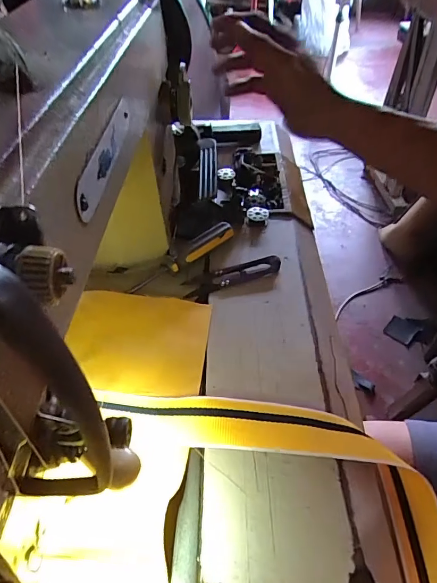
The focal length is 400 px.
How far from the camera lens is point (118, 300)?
368mm

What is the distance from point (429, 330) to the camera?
1.326 m

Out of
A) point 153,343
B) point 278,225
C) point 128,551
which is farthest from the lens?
point 278,225

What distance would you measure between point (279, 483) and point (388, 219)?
1760 millimetres

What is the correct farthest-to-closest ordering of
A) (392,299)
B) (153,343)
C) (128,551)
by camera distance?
(392,299) → (153,343) → (128,551)

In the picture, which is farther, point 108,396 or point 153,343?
point 153,343

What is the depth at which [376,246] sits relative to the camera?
5.576 ft

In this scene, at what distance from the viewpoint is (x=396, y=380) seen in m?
1.163

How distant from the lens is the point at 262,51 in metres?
0.435

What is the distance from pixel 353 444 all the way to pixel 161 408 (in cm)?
13.9

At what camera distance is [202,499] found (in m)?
0.260

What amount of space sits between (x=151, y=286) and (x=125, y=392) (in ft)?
0.369

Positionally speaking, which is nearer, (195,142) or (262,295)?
(262,295)

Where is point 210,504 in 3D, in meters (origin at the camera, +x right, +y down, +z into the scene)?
(-0.005, 0.135, 0.257)

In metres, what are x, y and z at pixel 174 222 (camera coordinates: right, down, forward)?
(-0.048, -0.075, 0.438)

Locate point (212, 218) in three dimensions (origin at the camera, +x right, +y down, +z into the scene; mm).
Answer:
(-6, -83, 456)

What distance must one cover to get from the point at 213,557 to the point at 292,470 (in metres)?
0.072

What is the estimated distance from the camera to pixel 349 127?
40.9 centimetres

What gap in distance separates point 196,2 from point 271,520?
1486 mm

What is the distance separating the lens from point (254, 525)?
24.9cm

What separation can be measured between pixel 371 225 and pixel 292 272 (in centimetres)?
149.9

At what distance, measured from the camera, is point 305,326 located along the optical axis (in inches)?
14.20

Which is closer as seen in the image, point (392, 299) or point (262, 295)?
point (262, 295)
